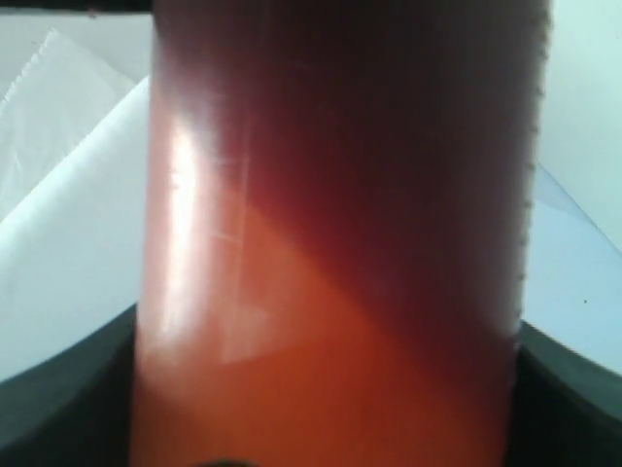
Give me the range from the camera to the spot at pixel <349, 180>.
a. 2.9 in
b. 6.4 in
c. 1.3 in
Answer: a
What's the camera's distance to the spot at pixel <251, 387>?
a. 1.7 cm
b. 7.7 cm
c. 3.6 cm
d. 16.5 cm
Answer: b
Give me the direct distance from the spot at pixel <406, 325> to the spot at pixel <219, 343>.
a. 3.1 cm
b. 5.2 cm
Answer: a
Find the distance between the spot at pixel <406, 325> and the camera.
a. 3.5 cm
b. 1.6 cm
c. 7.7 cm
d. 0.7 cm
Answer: c
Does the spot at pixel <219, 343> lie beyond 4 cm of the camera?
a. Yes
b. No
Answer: a
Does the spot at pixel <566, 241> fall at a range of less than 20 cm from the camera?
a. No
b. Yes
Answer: a
